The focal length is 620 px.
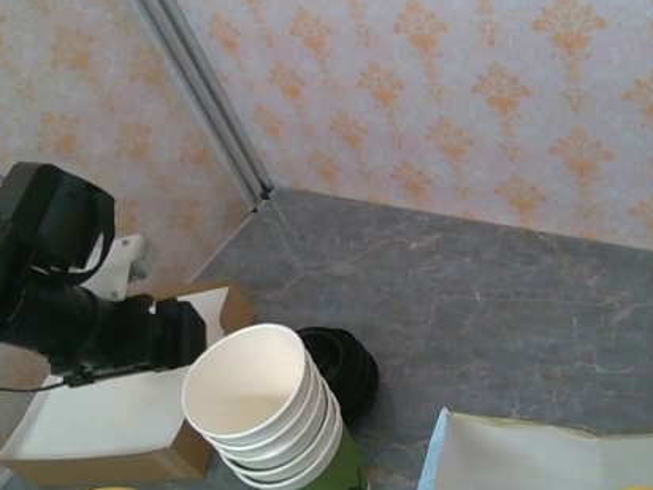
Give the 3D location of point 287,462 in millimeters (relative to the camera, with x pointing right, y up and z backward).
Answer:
(-25, -142, -399)

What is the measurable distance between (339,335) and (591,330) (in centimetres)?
22.5

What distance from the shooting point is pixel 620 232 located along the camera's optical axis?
1.937ft

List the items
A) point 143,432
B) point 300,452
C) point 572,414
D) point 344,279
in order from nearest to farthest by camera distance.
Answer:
point 300,452 → point 572,414 → point 143,432 → point 344,279

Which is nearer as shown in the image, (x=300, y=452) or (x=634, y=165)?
(x=300, y=452)

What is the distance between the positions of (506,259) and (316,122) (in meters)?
0.30

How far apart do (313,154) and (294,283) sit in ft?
0.62

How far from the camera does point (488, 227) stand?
680mm

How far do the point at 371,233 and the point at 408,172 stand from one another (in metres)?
0.09

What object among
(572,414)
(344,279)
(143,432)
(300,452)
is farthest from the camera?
(344,279)

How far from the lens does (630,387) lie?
18.79 inches

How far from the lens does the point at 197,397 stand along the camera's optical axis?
418mm

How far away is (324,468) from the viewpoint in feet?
1.38

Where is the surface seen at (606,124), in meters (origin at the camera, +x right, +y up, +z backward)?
(0.242, 0.104, -0.524)

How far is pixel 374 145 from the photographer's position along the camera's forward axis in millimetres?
736

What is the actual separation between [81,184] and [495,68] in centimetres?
36.1

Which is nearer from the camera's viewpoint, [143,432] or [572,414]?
[572,414]

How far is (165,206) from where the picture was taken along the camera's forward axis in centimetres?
85.9

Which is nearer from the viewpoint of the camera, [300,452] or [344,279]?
[300,452]

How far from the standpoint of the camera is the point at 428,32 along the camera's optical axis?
0.58m

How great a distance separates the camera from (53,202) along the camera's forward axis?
443mm

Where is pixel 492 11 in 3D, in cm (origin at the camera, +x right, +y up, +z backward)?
(14.0, 19.6, -52.3)

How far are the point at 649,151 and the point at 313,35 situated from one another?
0.36m
